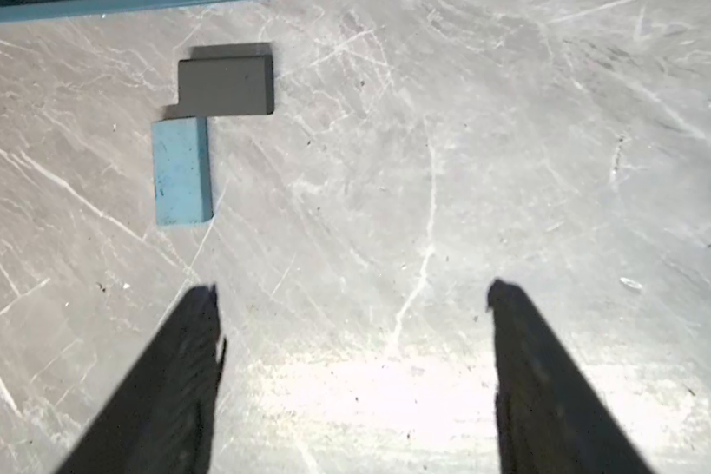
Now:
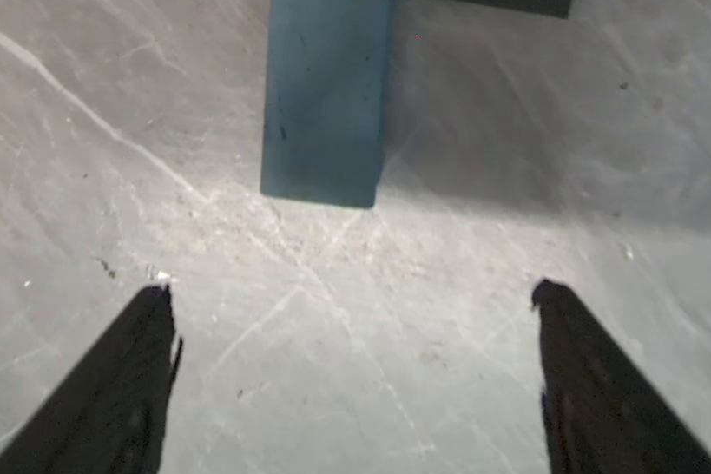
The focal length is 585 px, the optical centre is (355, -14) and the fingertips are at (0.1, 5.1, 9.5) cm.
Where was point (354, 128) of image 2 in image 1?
[190, 186]
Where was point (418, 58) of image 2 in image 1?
[222, 147]
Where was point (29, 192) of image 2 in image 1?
[65, 252]
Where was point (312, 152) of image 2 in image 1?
[175, 201]
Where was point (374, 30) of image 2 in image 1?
[192, 136]
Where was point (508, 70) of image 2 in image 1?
[259, 145]
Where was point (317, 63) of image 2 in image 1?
[171, 157]
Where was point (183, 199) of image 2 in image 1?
[132, 241]
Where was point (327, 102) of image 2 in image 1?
[177, 174]
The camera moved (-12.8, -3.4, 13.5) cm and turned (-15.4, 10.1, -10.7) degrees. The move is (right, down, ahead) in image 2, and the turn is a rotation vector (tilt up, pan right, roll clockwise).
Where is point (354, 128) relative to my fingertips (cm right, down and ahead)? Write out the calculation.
Same point in image 1: (190, 186)
Lens distortion: small
Without the rotation = (190, 186) rotated by (15.4, -10.1, 10.7) degrees = (61, -14)
Parallax in x = 61 − 354 = -293 px
Pixels from centre = 61 − 355 = -294 px
Depth = (focal length × move right − pixels from centre × move ahead) / parallax = (585 × (-12.8) − (-294) × 13.5) / (-293) = (-7488 − (-3969)) / (-293) = -3519 / (-293) = 12.0 cm
Right of the camera ≈ 0.0 cm
Down from the camera ≈ 2.7 cm
Offset = (right, down, depth) − fingertips = (0.0, 2.7, 12.0) − (0.1, 5.1, 9.5) = (-0.1, -2.4, 2.5) cm
If I closed now, would that point be between the fingertips? no
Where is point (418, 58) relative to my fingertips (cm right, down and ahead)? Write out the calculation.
Same point in image 1: (222, 147)
Lens distortion: small
Without the rotation = (222, 147) rotated by (15.4, -10.1, 10.7) degrees = (100, -47)
Parallax in x = 100 − 418 = -318 px
Pixels from centre = 100 − 355 = -255 px
Depth = (focal length × move right − pixels from centre × move ahead) / parallax = (585 × (-12.8) − (-255) × 13.5) / (-318) = (-7488 − (-3442.5)) / (-318) = -4045.5 / (-318) = 12.7 cm
Right of the camera = (x − centre x) × depth / focal length = (418 − 355) × 12.7 / 585 = 1.4 cm
Down from the camera = (y − centre y) × depth / focal length = (58 − (-14)) × 12.7 / 585 = 1.6 cm
Offset = (right, down, depth) − fingertips = (1.4, 1.6, 12.7) − (0.1, 5.1, 9.5) = (1.3, -3.5, 3.2) cm
If I closed now, would that point be between the fingertips? no
